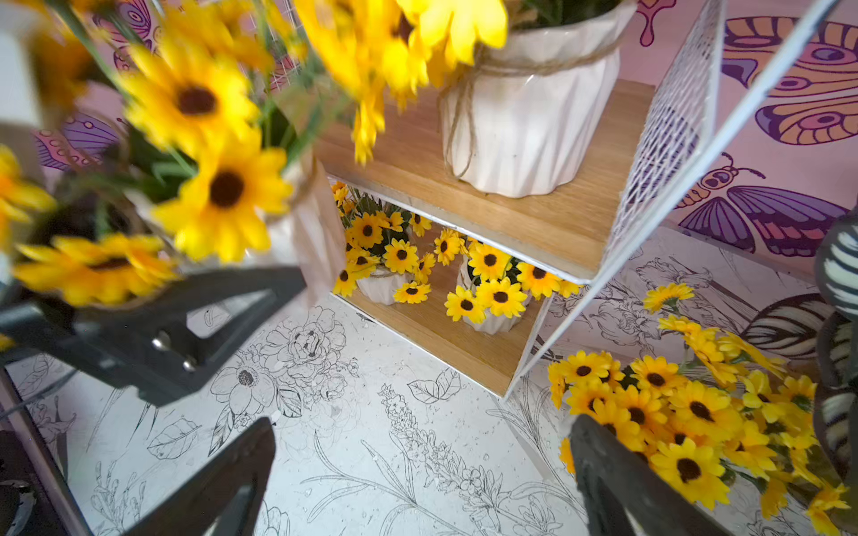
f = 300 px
Image up/down needed from the tool axis for the sunflower pot near (516,142): up
the sunflower pot near (516,142) horizontal side vs hand: right
gripper advance to level with the sunflower pot near (516,142): 9.6 cm
